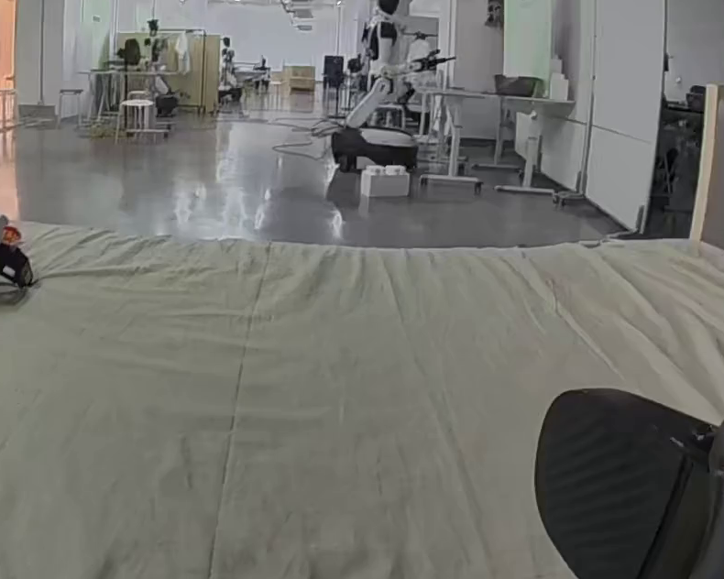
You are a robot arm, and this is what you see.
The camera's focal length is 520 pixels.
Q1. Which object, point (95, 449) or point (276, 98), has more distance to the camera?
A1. point (276, 98)

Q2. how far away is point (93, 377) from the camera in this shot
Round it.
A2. 0.5 meters

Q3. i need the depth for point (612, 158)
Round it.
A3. 3.0 meters

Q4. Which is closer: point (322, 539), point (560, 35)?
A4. point (322, 539)

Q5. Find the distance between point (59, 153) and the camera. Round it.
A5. 4.1 meters

